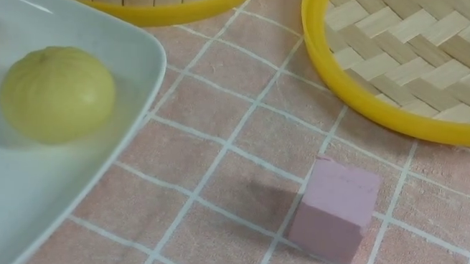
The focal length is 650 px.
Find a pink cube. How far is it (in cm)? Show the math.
Location: (334, 213)
Opposite edges: (318, 256), (352, 167)
Apparent span = sqrt((352 - 318)**2 + (256 - 167)**2) = 95 px
Actual span ~ 4.8 cm
Distance from the camera = focal length * actual span / apparent span = 650 * 4.8 / 95 = 32.8 cm
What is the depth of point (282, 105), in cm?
39.3
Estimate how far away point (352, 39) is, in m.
0.437
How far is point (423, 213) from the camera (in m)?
0.360
